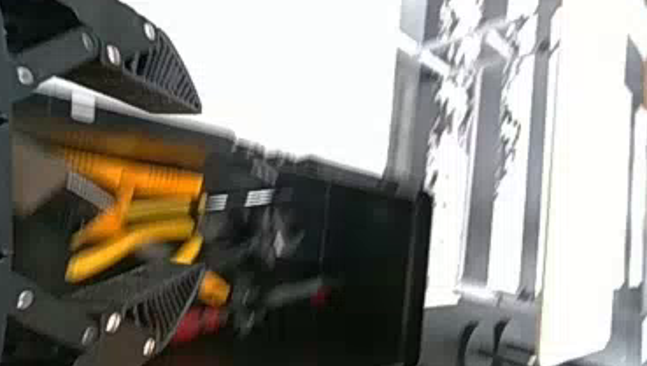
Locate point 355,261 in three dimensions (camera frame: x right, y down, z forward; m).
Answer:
(0.035, 0.088, 0.423)

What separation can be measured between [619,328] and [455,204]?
3690 mm

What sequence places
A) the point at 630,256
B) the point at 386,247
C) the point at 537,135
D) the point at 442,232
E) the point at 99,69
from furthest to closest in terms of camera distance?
the point at 630,256 → the point at 537,135 → the point at 442,232 → the point at 386,247 → the point at 99,69

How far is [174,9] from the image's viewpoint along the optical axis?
0.357 metres

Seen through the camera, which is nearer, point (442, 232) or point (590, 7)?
point (590, 7)

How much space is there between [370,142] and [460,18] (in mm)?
1866

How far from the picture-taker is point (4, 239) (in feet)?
0.265

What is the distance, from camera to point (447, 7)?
1.972 m

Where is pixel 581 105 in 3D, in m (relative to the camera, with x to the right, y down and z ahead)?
(0.752, -0.225, 1.090)

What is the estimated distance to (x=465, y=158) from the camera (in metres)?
2.047

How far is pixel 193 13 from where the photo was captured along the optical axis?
0.369 m

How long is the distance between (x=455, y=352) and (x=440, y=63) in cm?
151.0

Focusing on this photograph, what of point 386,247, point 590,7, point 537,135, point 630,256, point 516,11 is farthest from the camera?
point 630,256

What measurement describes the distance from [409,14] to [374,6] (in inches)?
54.12

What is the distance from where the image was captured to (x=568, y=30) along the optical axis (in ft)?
3.386

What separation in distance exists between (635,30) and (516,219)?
3900 mm

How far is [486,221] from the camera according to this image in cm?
221.6

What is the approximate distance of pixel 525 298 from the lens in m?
1.351

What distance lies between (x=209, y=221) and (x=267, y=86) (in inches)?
6.30

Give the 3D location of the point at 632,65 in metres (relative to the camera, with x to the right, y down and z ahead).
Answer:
(3.678, -1.402, 4.442)

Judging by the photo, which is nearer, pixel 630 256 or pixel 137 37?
pixel 137 37

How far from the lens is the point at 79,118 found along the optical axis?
188 millimetres

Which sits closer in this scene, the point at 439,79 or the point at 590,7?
the point at 590,7
